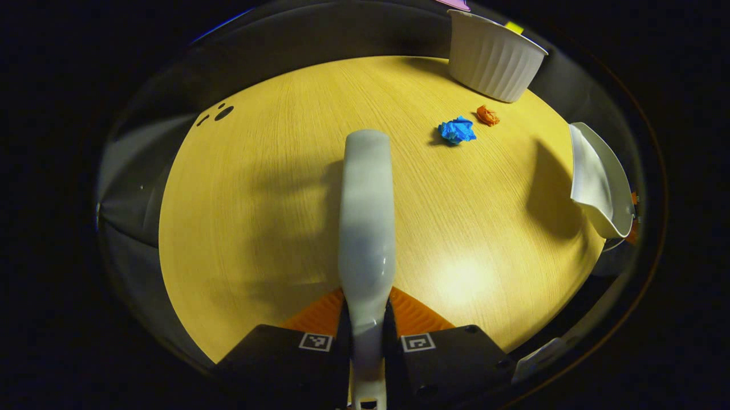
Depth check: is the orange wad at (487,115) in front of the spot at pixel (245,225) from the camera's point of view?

nope

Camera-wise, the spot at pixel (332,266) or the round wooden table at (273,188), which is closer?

the spot at pixel (332,266)

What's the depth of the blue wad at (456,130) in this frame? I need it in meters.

0.18 m

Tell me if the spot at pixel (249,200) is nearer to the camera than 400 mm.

yep

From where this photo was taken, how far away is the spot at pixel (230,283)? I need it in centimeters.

15 cm

